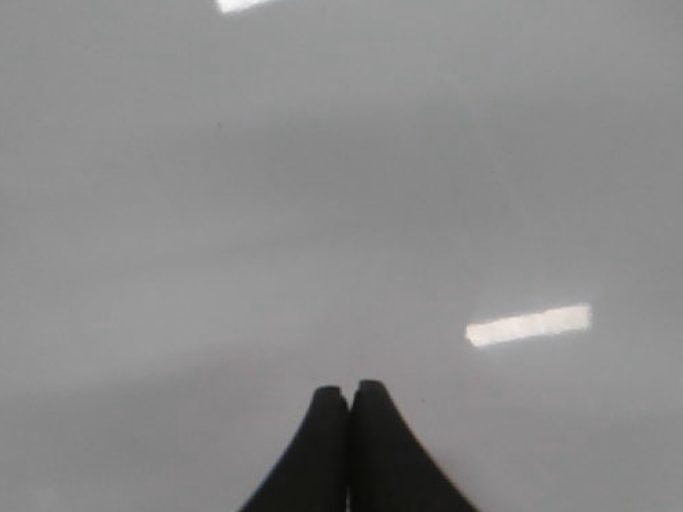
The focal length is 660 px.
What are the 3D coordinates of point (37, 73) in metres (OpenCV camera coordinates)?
(-0.087, -0.052, 0.193)

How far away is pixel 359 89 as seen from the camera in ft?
0.621

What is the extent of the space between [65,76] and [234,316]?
0.084m

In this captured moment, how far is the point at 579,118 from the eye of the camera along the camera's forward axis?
186 mm

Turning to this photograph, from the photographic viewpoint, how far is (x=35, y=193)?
0.194 m

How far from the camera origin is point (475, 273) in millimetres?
187

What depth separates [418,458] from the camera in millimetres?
87

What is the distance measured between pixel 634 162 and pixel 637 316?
0.042 meters

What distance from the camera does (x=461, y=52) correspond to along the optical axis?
0.188m

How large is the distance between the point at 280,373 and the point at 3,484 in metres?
0.087

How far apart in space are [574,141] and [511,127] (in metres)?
0.017

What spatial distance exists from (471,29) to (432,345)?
90mm

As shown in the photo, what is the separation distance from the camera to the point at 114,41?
192mm

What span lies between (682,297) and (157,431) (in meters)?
0.152

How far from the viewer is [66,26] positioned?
19.3 centimetres

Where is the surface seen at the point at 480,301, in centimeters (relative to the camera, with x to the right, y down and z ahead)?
(3.9, 1.3, 18.7)

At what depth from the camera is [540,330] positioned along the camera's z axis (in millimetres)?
186

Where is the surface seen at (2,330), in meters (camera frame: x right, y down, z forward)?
(-0.098, 0.022, 0.195)
